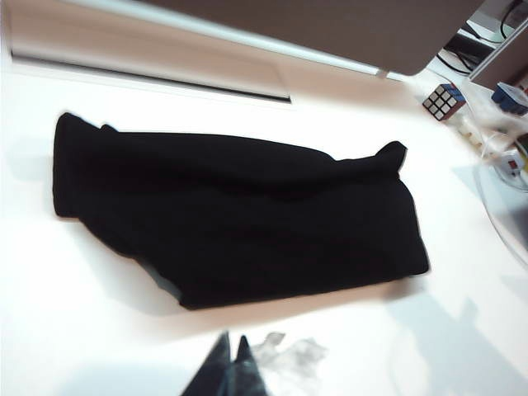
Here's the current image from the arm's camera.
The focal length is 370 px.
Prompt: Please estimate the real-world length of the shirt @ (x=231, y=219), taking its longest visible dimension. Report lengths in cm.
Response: 42.6 cm.

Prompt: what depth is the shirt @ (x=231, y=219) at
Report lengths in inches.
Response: 14.2 in.

